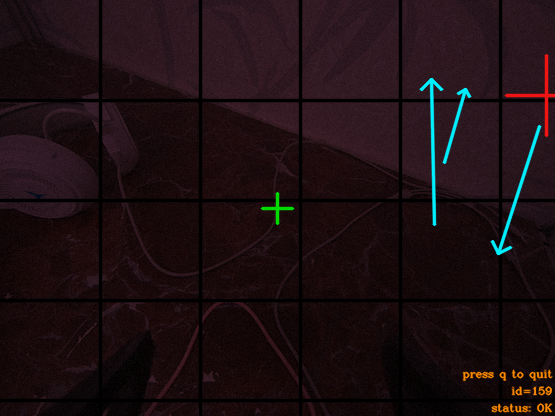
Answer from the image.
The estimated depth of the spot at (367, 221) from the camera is 36.7 cm.
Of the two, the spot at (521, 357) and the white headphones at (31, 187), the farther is the spot at (521, 357).
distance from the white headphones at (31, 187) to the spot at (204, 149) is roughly 22.6 cm
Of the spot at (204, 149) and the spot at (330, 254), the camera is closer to the spot at (330, 254).
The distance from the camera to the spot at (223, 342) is 23.5 cm.
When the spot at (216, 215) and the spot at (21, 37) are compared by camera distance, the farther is the spot at (21, 37).
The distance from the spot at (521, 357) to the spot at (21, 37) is 109.8 cm.
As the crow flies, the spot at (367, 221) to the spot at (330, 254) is 9.1 cm.
